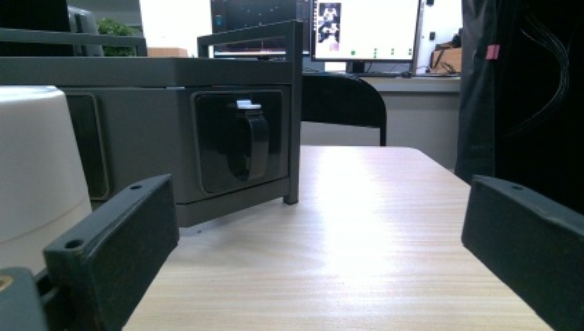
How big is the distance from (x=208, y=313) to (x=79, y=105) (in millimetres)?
166

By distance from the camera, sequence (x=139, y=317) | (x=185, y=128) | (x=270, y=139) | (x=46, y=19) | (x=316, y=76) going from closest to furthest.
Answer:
(x=139, y=317) < (x=185, y=128) < (x=270, y=139) < (x=316, y=76) < (x=46, y=19)

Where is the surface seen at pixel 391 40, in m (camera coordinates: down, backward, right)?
(-0.729, -1.744, 0.589)

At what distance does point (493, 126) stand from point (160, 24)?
408.9 cm

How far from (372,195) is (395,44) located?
1685 millimetres

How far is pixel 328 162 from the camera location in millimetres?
461

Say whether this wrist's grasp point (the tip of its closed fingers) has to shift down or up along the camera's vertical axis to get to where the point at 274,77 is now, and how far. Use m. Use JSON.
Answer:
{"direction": "up", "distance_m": 0.078}

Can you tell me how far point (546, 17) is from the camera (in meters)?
1.104

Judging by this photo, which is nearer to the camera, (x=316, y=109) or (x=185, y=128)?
(x=185, y=128)

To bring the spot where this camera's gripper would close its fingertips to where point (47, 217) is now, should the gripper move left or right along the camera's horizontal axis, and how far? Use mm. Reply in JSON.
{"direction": "left", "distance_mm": 84}

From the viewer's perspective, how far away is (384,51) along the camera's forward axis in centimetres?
176.7

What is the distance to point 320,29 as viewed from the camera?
5.862 ft

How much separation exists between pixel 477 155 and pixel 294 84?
4.219ft

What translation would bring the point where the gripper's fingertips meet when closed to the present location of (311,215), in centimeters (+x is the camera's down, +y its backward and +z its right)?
(4.0, -16.4, 1.0)

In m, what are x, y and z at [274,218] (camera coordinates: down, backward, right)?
(0.048, -0.270, -0.015)

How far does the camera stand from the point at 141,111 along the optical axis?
201mm

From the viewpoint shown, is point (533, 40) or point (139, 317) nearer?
point (139, 317)

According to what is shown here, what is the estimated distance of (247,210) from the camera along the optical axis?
0.290m

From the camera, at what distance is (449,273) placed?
0.629 feet

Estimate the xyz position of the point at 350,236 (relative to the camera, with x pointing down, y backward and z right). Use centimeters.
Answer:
(5.6, -23.8, 4.7)

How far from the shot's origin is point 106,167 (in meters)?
0.216

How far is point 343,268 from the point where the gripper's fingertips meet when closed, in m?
0.108

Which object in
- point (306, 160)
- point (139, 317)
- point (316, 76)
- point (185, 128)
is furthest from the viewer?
point (316, 76)

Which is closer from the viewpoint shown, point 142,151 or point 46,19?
point 142,151

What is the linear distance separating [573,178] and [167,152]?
4.795 feet

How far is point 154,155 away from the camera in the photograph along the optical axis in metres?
0.207

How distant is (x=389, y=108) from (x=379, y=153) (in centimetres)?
116.9
